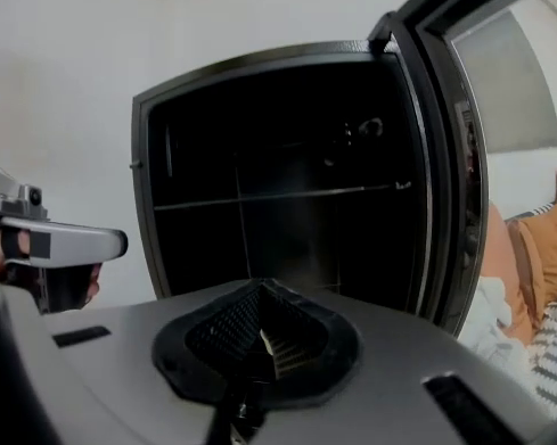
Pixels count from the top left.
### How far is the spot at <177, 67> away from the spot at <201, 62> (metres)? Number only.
0.102

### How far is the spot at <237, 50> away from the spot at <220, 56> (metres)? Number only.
0.069

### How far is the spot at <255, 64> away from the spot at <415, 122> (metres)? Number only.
0.187

